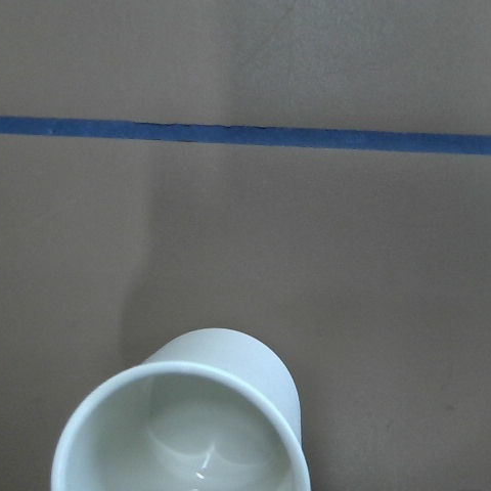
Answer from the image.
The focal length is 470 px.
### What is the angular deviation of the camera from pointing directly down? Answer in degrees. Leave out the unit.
7

